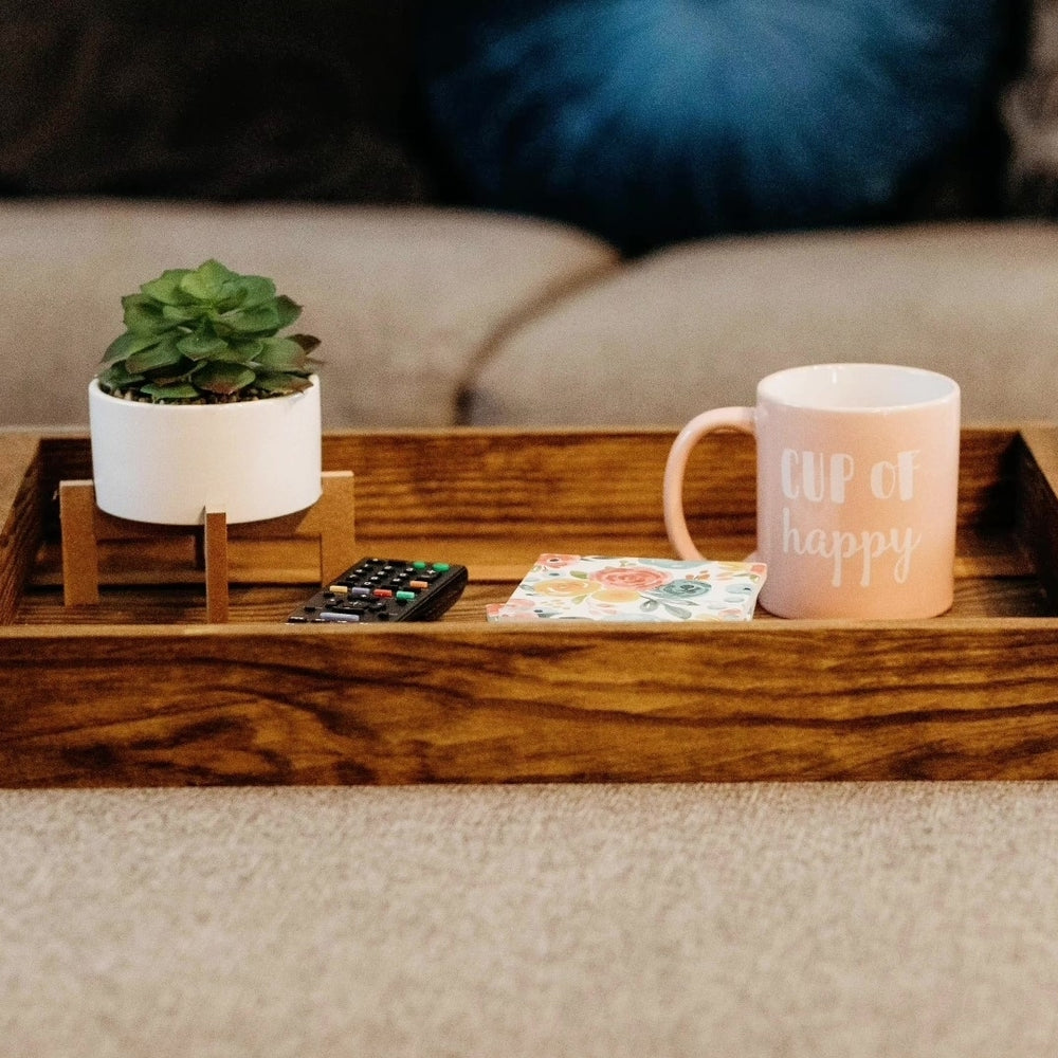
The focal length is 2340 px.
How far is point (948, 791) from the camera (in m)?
0.857
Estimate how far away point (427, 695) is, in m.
0.857
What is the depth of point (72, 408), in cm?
127.5
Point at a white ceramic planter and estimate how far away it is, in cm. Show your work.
Pixel: (206, 458)
Opposite edges: (92, 460), (321, 454)
Size in the image = √((321 − 92)² + (460 − 454)²) = 229 px
True size ≈ 9.4 cm
Distance = focal length × true size / size in the image = 2340 × 9.4 / 229 = 96.1 cm
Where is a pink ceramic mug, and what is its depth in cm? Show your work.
Pixel: (844, 489)
Opposite edges: (758, 385), (948, 607)
Size in the image = √((948 − 758)² + (607 − 385)²) = 292 px
True size ≈ 11.9 cm
Distance = focal length × true size / size in the image = 2340 × 11.9 / 292 = 95.4 cm
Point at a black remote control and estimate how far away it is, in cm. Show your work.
Pixel: (384, 593)
Opposite edges: (287, 618), (464, 580)
Size in the image = √((464 − 287)² + (618 − 580)²) = 181 px
True size ≈ 7.3 cm
Distance = focal length × true size / size in the image = 2340 × 7.3 / 181 = 94.4 cm
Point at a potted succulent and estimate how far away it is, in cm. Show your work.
Pixel: (205, 402)
Opposite edges: (193, 523), (222, 265)
Size in the image = √((222 − 193)² + (523 − 265)²) = 260 px
True size ≈ 10.7 cm
Distance = focal length × true size / size in the image = 2340 × 10.7 / 260 = 96.3 cm
